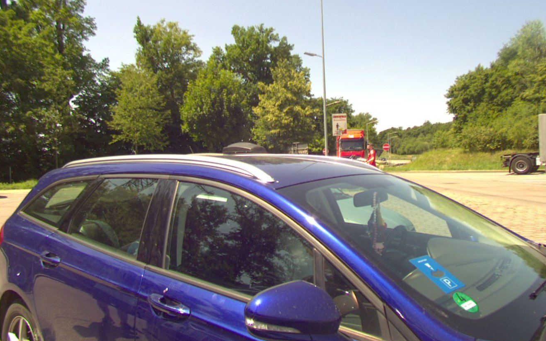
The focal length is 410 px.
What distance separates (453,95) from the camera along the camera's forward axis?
4946 centimetres

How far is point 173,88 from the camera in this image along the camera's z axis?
5153 centimetres

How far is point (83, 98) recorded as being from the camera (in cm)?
3870

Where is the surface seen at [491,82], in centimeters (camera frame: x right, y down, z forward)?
(2381, -932, 4527)

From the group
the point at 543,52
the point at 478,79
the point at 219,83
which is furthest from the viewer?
the point at 478,79

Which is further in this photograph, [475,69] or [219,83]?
[475,69]

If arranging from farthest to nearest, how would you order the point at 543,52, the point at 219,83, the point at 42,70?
the point at 543,52 → the point at 219,83 → the point at 42,70

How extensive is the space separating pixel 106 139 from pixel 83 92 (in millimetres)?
5138

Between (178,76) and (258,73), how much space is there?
23775mm

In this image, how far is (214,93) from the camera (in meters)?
35.0

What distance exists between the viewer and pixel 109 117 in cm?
3741

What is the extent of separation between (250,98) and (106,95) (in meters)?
32.6

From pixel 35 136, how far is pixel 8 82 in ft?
15.2

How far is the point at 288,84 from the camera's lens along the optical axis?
23908 mm

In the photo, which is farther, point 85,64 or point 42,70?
point 85,64

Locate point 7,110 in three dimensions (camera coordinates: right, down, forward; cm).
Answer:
(-1670, -366, 2535)

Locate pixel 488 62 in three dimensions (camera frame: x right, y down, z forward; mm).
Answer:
(25843, -12565, 49602)

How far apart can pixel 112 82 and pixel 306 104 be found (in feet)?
83.1

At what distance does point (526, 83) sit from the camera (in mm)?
46677

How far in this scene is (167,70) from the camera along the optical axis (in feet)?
153

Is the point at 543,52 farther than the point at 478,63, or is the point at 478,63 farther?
the point at 478,63

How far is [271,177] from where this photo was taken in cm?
258

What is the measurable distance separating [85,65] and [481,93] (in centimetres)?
4119
